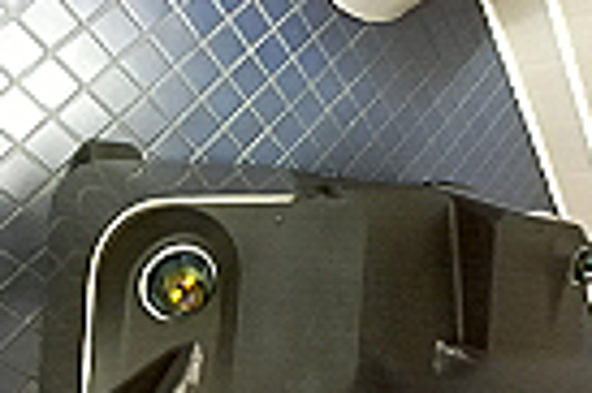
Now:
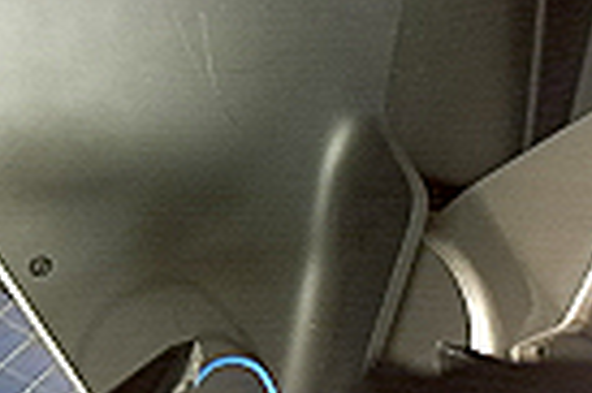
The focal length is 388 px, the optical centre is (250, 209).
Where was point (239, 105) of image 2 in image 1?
out of view
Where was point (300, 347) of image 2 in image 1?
out of view
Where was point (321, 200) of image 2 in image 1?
out of view
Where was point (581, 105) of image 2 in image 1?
[490, 353]
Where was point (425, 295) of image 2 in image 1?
out of view
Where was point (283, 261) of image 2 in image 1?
out of view
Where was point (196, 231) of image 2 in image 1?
out of view
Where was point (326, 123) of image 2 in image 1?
out of view
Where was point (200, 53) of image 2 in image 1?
out of view
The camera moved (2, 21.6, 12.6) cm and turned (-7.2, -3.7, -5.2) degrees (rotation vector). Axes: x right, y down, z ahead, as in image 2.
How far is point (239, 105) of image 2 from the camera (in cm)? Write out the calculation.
In image 1: out of view, so can't triangulate
Estimated depth ≈ 20.0 cm
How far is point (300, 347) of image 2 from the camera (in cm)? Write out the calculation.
In image 1: out of view, so can't triangulate
Estimated depth ≈ 23.5 cm
